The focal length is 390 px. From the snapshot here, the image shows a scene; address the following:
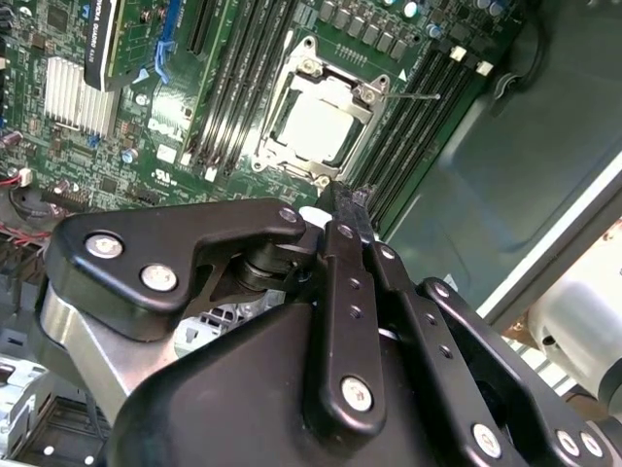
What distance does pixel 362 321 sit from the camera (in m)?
0.082

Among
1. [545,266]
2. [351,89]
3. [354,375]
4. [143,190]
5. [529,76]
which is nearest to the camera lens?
[354,375]

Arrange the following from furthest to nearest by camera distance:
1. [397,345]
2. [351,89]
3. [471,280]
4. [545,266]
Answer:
[351,89] → [471,280] → [545,266] → [397,345]

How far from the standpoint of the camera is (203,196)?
0.310 metres

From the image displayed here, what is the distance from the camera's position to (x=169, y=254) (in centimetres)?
7.7

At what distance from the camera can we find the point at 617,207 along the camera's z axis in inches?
5.55

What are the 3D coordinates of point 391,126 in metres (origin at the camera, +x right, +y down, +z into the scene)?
(0.058, -0.075, 0.275)

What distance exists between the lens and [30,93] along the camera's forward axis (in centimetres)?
27.0

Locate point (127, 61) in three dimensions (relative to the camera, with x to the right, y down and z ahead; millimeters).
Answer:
(-99, -93, 208)

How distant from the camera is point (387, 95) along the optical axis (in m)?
0.265

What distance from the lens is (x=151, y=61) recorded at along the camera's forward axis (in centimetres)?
25.7

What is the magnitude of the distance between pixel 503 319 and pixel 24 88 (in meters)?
0.335

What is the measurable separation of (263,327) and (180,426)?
2.7cm

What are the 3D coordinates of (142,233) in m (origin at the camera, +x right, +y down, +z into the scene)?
(-0.034, 0.000, 0.079)

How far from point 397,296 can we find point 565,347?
12.99 inches

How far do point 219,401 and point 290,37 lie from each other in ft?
0.797

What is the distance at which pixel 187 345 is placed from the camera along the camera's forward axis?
279 mm

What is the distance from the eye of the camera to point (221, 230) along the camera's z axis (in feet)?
0.304

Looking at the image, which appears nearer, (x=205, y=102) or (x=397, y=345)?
(x=397, y=345)

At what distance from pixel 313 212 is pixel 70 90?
22.3cm

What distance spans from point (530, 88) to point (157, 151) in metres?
0.254

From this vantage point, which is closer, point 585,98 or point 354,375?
point 354,375

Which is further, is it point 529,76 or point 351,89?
point 351,89
